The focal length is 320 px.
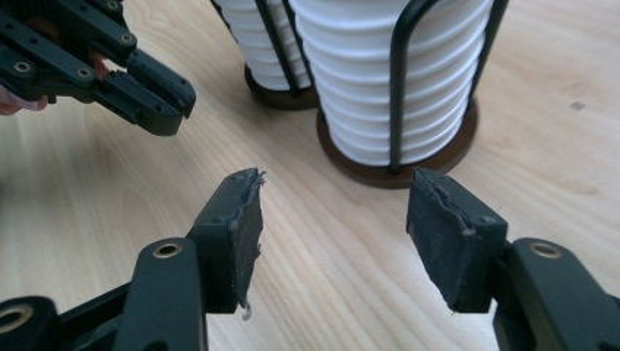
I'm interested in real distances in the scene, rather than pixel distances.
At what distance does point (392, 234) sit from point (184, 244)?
143 mm

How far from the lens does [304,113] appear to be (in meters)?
0.25

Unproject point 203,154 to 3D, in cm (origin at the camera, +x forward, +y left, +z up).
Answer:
(26.1, 8.7, 1.7)

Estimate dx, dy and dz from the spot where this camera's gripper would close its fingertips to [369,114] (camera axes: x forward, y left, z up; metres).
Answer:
(0.047, -0.021, 0.037)

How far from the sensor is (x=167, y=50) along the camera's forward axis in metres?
0.35

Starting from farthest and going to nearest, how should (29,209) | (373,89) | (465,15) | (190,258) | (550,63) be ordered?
(29,209) > (550,63) > (373,89) > (465,15) > (190,258)

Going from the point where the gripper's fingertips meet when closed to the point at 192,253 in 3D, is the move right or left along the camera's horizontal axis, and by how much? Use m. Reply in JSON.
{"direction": "left", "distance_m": 0.033}

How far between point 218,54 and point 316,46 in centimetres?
21.8

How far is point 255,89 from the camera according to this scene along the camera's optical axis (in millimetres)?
267

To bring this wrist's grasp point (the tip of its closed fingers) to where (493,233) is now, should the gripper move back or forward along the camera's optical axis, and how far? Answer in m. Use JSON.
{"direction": "back", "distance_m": 0.045}

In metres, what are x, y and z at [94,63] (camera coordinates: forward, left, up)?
(0.183, 0.125, 0.065)

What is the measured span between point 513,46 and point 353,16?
0.603ft

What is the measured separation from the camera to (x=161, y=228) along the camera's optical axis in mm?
236

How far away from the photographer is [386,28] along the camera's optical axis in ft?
0.38

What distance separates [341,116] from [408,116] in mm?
37

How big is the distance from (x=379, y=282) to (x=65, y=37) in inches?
8.70

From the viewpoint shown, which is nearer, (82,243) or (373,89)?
(373,89)

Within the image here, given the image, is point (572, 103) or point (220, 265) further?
point (572, 103)

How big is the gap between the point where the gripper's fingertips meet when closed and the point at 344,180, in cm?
10.4

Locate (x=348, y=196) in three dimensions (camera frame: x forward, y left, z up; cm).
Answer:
(20.8, -2.6, -1.4)

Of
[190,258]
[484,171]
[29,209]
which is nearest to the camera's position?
[190,258]

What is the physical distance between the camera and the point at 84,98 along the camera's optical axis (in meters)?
0.16

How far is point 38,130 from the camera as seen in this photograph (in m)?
0.34

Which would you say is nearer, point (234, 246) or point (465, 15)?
point (234, 246)

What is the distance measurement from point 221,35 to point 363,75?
258 mm

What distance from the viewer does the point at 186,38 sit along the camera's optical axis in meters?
0.36

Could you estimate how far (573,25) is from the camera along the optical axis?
0.750 feet
